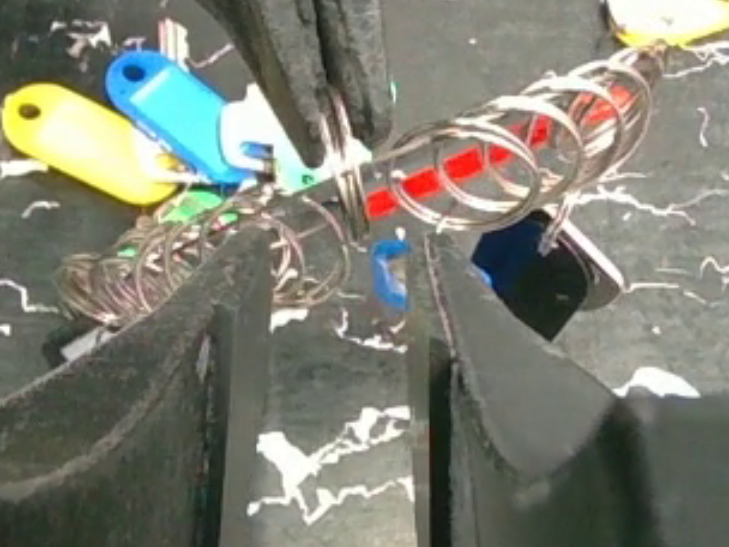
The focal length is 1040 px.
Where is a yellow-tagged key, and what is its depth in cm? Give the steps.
Location: (65, 130)
Edge pixels: (5, 101), (174, 186)
Apparent span = √((174 − 5)² + (186 − 101)²) = 189 px
Actual span ≈ 5.2 cm
Depth = focal length × actual span / apparent span = 1040 × 5.2 / 189 = 28.6 cm
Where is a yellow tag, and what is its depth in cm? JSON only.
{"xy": [706, 13], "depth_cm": 32.9}
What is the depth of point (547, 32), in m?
0.319
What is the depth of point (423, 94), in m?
0.301
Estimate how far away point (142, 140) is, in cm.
26.9
